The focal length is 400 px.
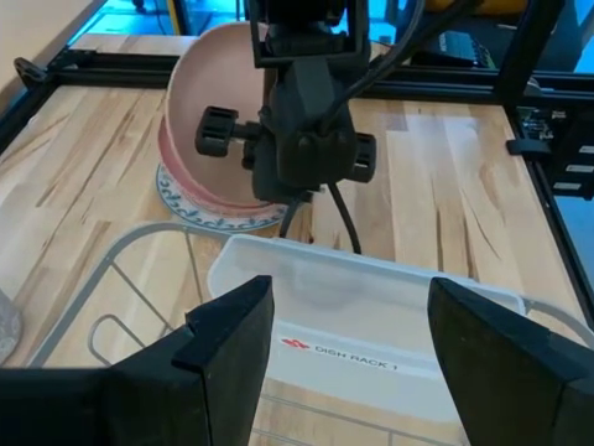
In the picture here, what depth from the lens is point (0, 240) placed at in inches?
18.35

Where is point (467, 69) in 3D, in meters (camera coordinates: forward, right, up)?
(0.649, 0.278, 0.250)

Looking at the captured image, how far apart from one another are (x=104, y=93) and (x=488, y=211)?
615 millimetres

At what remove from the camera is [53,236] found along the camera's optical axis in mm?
471

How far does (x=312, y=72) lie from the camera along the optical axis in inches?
10.87

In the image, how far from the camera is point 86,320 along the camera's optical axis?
1.316 ft

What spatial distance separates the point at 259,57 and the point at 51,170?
41.0 centimetres

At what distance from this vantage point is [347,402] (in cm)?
34.7

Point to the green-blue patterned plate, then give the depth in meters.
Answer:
(213,219), 0.473 meters

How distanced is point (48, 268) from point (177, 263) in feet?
0.464

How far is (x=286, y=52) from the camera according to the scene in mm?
279

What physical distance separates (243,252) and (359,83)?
0.135 metres

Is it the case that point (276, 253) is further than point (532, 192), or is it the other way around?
point (532, 192)

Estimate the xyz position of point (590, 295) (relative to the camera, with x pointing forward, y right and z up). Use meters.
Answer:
(0.407, 0.305, -0.075)

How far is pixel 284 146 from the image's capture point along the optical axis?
0.272m

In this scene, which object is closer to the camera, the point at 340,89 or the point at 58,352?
the point at 340,89

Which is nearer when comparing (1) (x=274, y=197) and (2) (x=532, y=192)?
(1) (x=274, y=197)

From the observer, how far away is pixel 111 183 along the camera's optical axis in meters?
0.526
